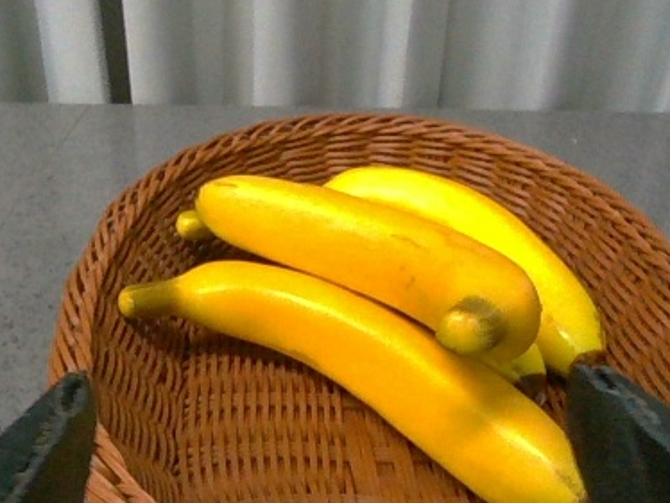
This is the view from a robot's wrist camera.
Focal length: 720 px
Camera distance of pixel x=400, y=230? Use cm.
30.4 cm

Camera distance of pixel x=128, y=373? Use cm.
27.8 cm

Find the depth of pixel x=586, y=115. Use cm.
66.5 cm

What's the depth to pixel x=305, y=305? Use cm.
30.4 cm

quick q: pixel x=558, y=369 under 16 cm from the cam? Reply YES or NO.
NO

